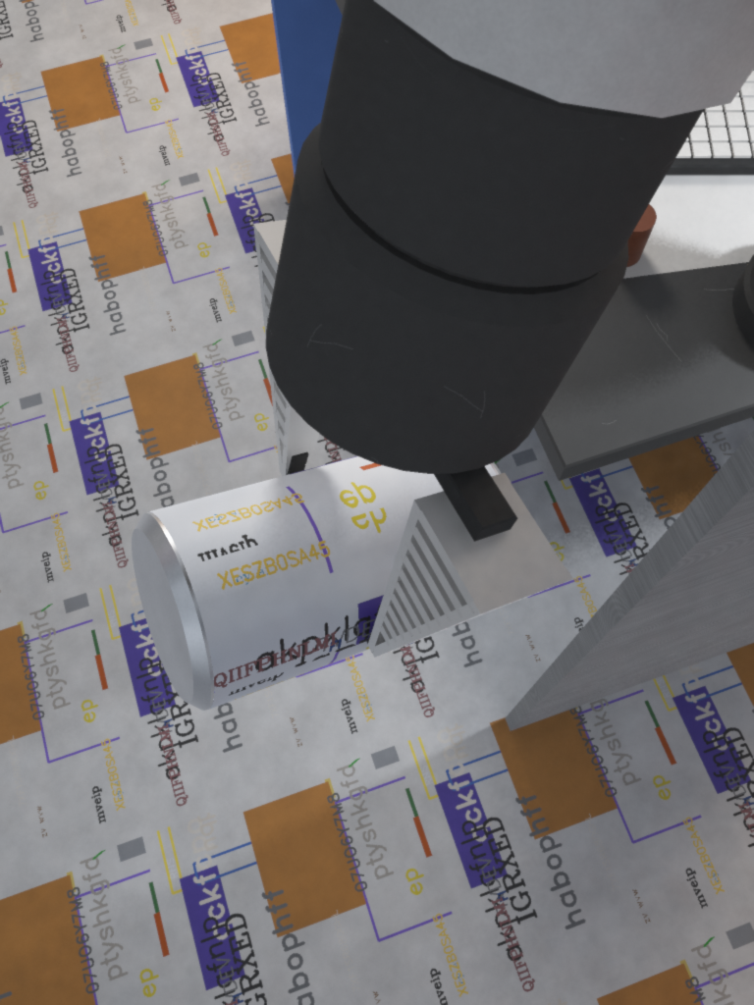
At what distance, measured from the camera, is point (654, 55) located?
0.402ft

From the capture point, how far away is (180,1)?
1856 mm

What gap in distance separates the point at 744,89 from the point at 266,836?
1.082 metres

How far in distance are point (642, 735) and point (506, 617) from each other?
259 millimetres

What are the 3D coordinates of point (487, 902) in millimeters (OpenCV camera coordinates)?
(151, 547, 1198)

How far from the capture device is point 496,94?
13.2cm

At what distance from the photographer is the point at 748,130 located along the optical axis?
844 mm

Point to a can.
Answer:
(272, 575)

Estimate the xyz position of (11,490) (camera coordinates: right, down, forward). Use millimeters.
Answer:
(-599, -20, 1435)

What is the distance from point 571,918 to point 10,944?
29.96 inches

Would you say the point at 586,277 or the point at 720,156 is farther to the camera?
the point at 720,156

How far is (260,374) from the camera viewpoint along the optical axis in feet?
4.964

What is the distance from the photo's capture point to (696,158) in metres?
0.832

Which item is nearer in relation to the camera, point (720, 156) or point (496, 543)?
point (496, 543)

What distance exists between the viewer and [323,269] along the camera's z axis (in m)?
0.172

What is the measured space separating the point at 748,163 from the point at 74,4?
5.266 feet

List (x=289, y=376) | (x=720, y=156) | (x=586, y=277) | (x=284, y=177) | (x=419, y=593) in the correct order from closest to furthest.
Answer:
(x=586, y=277)
(x=289, y=376)
(x=419, y=593)
(x=720, y=156)
(x=284, y=177)

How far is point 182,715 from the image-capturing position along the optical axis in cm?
129.6
